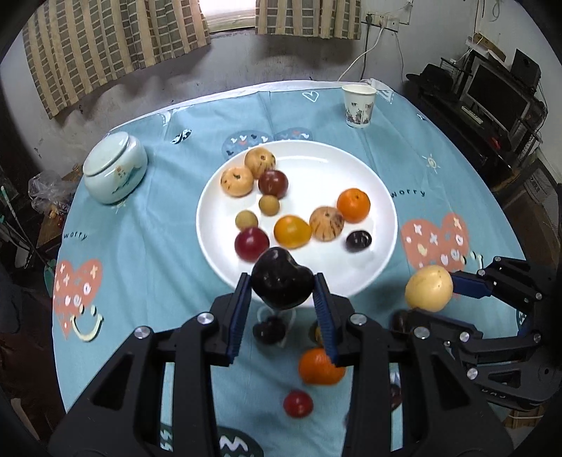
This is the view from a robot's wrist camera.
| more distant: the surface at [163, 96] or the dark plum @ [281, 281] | The surface at [163, 96] |
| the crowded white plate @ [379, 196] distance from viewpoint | 27.6 cm |
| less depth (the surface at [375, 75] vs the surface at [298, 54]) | The surface at [298, 54] |
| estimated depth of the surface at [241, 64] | 77.8 cm |
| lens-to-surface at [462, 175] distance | 32.1 cm |
